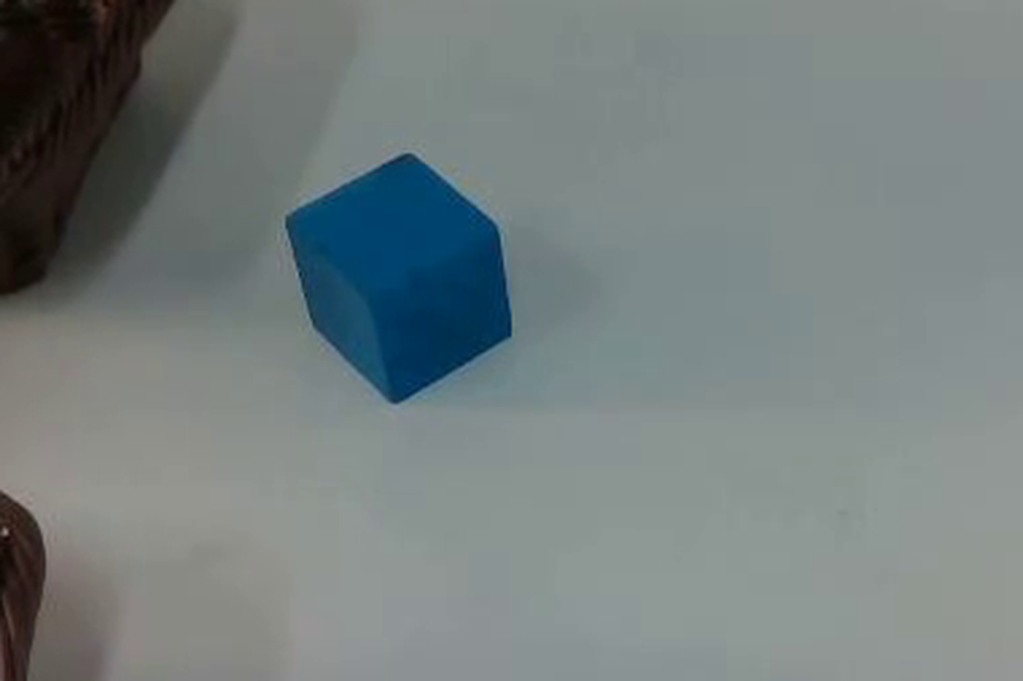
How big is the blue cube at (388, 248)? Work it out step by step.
Physical size ~ 6.7 cm
Edges: (350, 182), (457, 365)
Apparent size = sqrt((457 - 350)**2 + (365 - 182)**2) = 212 px
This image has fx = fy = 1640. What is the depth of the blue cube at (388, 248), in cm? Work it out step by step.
Distance = focal length * physical size / apparent size = 1640 * 6.7 / 212 = 51.8 cm
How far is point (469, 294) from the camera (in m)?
0.519
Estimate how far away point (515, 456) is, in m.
0.510
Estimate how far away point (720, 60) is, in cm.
63.4
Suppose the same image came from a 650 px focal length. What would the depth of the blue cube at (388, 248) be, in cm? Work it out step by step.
Distance = focal length * physical size / apparent size = 650 * 6.7 / 212 = 20.5 cm
